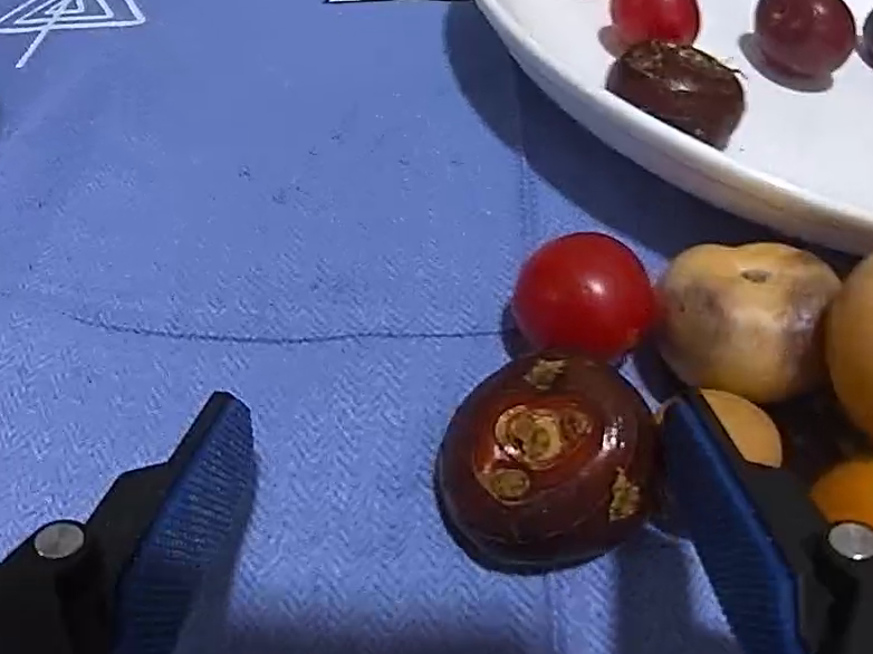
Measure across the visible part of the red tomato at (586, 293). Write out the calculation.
Physical size ~ 2.9 cm
Edges: (517, 280), (654, 307)
Size in the image = sqrt((654 - 517)**2 + (307 - 280)**2) = 140 px
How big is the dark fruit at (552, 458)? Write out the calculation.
Physical size ~ 3.8 cm
Edges: (437, 471), (656, 448)
Size in the image = sqrt((656 - 437)**2 + (471 - 448)**2) = 220 px
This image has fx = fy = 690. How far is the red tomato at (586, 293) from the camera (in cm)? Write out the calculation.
Depth = focal length * physical size / size in the image = 690 * 2.9 / 140 = 14.3 cm
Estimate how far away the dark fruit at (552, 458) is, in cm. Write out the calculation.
Depth = focal length * physical size / size in the image = 690 * 3.8 / 220 = 11.9 cm
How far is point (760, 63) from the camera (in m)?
0.240
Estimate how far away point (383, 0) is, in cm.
26.4
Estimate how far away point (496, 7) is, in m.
0.189
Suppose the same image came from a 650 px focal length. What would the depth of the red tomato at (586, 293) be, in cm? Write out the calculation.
Depth = focal length * physical size / size in the image = 650 * 2.9 / 140 = 13.5 cm
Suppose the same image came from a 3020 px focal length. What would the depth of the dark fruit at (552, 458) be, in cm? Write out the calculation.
Depth = focal length * physical size / size in the image = 3020 * 3.8 / 220 = 52.2 cm
